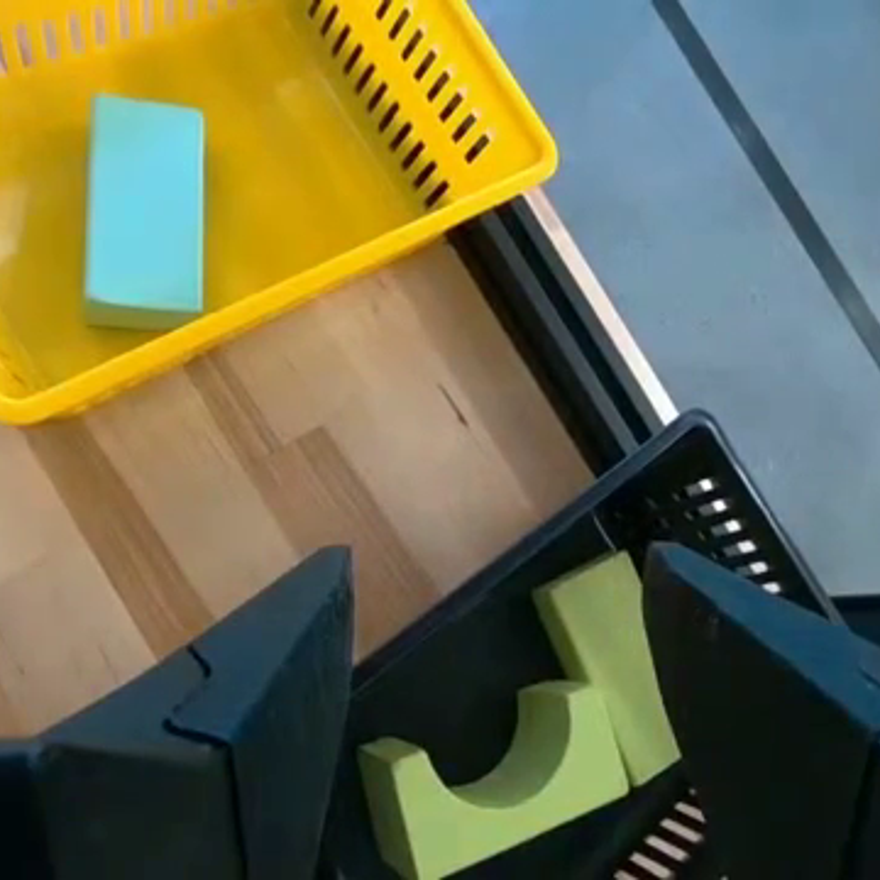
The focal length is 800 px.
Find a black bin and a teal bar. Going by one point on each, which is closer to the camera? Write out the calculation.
Black bin: at (710, 529), depth ≈ 22.9 cm
Teal bar: at (145, 209), depth ≈ 20.7 cm
Comparison: 20.7 < 22.9
Closer: teal bar
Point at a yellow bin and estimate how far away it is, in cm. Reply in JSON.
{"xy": [367, 147], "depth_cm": 25.4}
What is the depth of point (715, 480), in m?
0.221
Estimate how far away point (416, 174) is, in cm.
24.9
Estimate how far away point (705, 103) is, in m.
1.578
